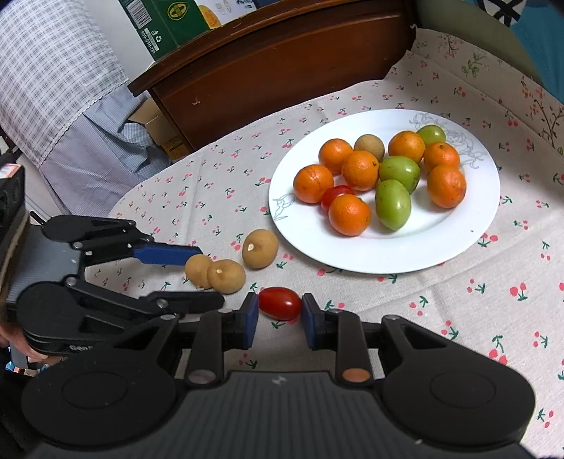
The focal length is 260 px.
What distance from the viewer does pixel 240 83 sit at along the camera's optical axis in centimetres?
36.7

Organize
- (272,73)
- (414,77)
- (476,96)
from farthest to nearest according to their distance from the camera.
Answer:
(272,73) → (414,77) → (476,96)

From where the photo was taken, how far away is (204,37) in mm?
288

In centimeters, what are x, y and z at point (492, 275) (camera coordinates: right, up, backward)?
(13.6, -2.4, -12.5)

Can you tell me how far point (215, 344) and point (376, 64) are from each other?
426 mm

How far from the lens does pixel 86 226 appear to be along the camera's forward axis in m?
0.175

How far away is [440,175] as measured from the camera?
0.156 metres

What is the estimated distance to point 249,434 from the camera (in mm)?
39

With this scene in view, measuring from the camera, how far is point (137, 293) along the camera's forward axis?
0.249 metres

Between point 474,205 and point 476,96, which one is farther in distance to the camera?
point 476,96

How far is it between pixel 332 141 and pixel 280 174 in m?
0.062

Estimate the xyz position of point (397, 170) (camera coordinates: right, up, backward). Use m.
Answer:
(0.088, 0.050, -0.177)

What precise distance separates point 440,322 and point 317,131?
0.753ft

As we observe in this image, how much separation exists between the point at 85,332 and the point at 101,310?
0.023 metres

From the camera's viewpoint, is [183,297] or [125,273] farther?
[125,273]

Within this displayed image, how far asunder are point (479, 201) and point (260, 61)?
0.352 m

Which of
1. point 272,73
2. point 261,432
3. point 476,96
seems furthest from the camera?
point 272,73

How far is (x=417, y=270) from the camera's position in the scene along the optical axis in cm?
15.3

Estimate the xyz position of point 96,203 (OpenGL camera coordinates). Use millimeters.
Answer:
(-495, 91, -585)

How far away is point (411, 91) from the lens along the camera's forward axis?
28.7 cm

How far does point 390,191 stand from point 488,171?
98 mm

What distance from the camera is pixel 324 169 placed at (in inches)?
8.04

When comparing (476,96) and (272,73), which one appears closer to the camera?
(476,96)
